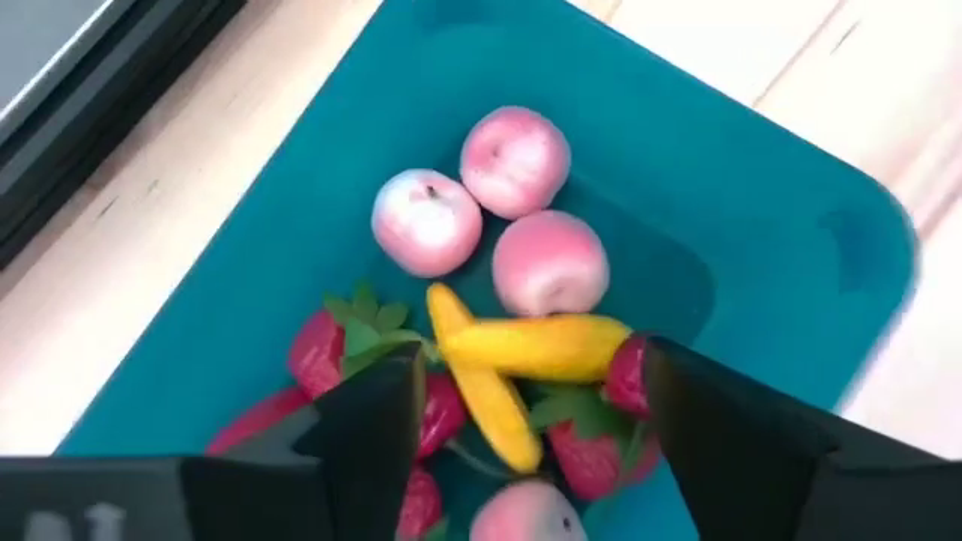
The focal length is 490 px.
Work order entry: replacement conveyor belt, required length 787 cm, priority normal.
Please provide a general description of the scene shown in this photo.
A teal tray or bin rests on a light wooden surface and holds an assortment of what appear to be artificial fruits, including round pink ones, elongated yellow ones and red ones with green leaves. Dark gripper fingers extend into the view from the bottom, and a dark-edged object is partly visible in the upper left corner.

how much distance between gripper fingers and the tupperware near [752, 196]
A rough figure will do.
7 cm.

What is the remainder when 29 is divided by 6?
The remainder is 5.

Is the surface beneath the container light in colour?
Yes, it is.

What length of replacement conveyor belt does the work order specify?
787 cm

